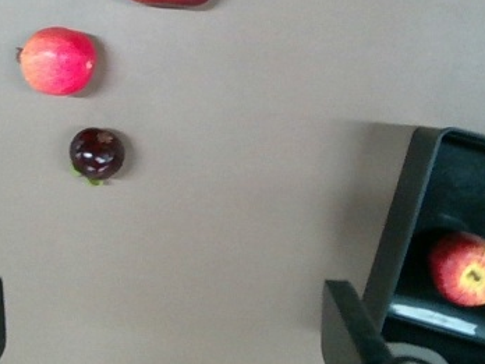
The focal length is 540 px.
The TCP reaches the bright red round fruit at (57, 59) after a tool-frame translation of 13.7 centimetres left, 7.3 centimetres up and 41.1 centimetres forward.
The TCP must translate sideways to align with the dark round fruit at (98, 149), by 9.8 centimetres left.
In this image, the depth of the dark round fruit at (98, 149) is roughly 58.9 centimetres.
